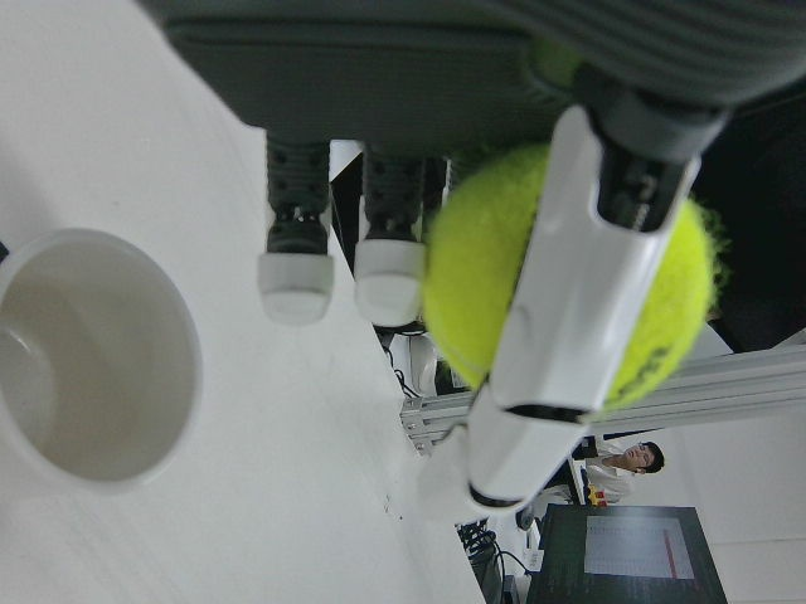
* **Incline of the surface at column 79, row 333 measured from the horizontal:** 88°
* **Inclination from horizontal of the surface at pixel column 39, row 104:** 0°
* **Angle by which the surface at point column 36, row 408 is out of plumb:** 87°
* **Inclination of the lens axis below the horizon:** 19°
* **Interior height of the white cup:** 8.4 cm
